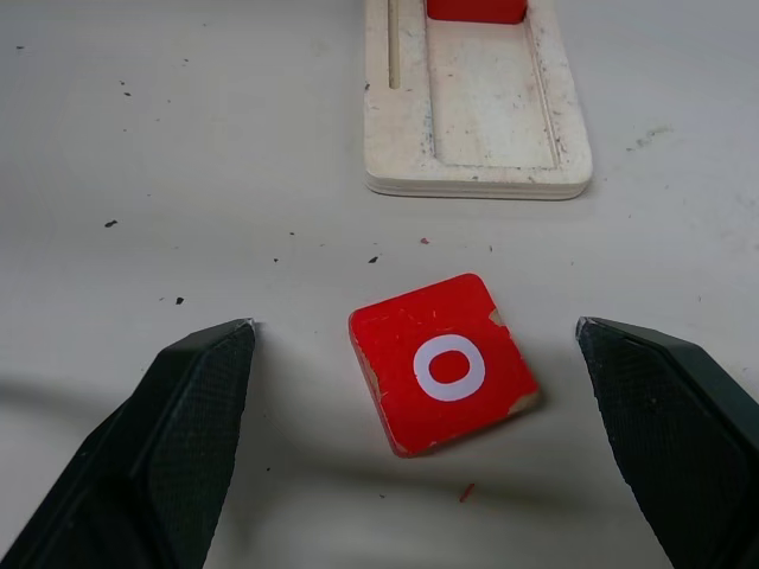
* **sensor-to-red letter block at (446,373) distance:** 9.3 centimetres
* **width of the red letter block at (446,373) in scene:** 3.1 centimetres
